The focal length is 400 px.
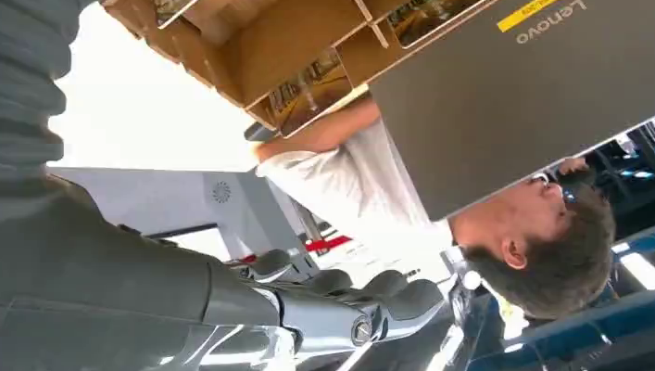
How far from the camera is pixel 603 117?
1.076ft

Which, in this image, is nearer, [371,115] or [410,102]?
[410,102]

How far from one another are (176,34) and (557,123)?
0.313 metres

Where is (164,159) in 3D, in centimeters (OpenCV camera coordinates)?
(-24.0, -3.9, 59.5)

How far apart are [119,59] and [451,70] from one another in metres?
0.324

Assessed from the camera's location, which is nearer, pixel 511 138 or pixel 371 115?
pixel 511 138

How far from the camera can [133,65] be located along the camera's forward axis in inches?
15.37

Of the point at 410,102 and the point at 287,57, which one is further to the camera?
the point at 410,102

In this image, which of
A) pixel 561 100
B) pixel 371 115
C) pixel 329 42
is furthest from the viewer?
pixel 371 115

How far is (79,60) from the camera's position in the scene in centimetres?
35.7

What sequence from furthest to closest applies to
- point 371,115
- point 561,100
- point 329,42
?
point 371,115
point 561,100
point 329,42

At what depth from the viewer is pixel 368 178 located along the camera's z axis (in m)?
0.683

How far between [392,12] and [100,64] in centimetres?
28.1

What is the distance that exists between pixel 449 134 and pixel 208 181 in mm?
1521

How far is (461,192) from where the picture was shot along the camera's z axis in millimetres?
374

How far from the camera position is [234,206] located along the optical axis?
1.691m

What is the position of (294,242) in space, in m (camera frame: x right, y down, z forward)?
(-0.140, 0.241, 1.712)

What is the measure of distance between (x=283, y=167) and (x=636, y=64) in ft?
1.582

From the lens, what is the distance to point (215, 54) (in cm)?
27.6

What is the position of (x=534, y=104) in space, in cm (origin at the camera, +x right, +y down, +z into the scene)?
(18.8, -7.4, 35.8)

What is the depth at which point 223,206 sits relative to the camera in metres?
1.729

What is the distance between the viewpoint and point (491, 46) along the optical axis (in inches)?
15.24

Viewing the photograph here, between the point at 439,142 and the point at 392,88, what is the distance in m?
0.084
